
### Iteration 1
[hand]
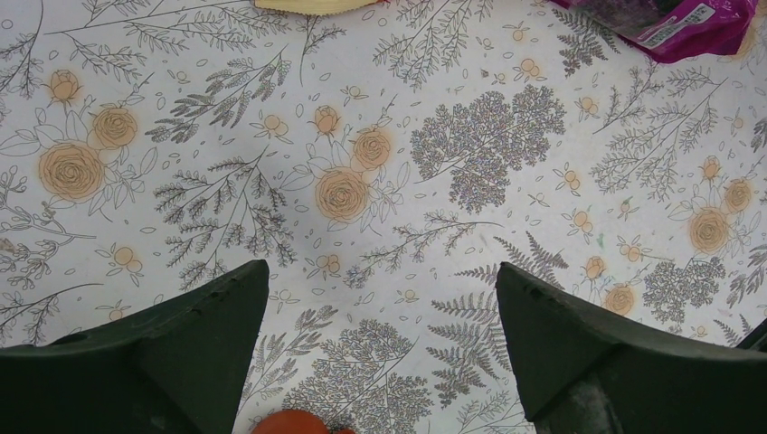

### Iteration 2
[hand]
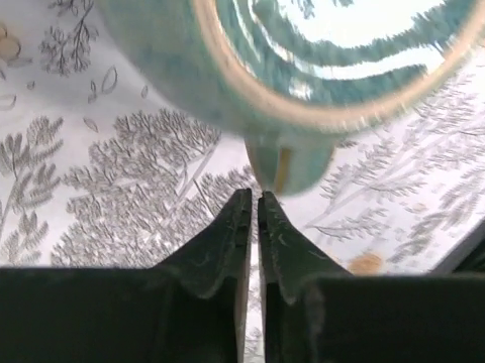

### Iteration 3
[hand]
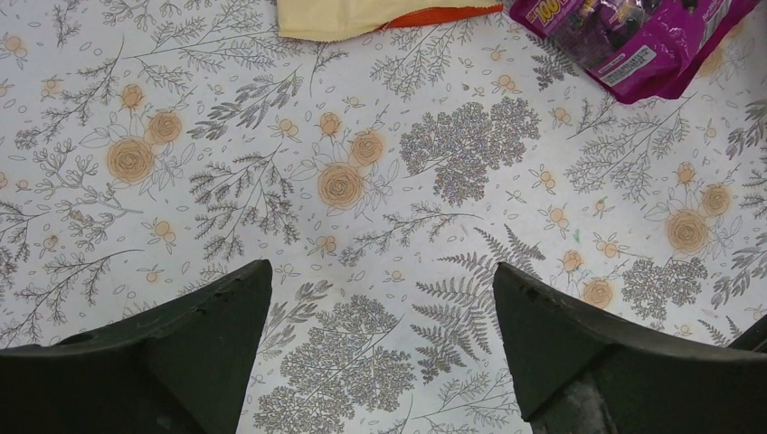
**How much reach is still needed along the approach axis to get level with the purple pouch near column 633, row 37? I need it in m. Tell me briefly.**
Still 0.221m.

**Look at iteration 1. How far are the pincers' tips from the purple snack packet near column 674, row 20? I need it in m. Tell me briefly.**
Roughly 0.291m.

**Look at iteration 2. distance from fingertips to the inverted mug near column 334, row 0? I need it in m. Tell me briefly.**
About 0.080m.

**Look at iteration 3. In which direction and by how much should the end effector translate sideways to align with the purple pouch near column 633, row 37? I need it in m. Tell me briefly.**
0.195m right, approximately.

